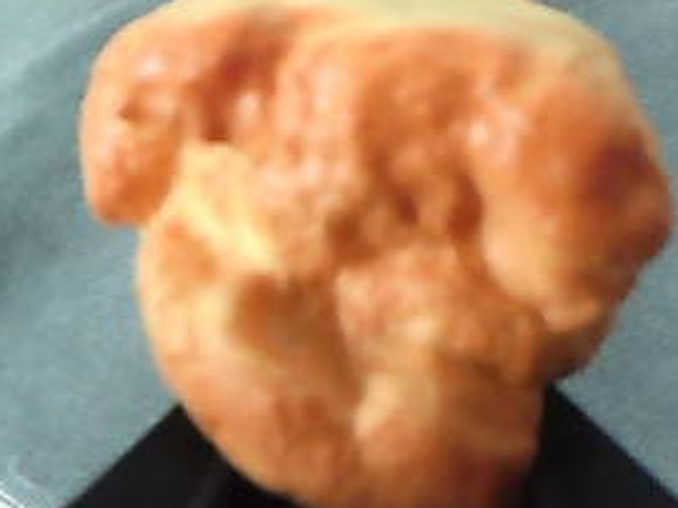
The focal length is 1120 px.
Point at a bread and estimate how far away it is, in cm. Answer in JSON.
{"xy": [371, 248], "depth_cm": 8.2}
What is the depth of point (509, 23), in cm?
9.0
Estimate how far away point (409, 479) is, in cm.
8.0
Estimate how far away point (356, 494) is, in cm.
8.1
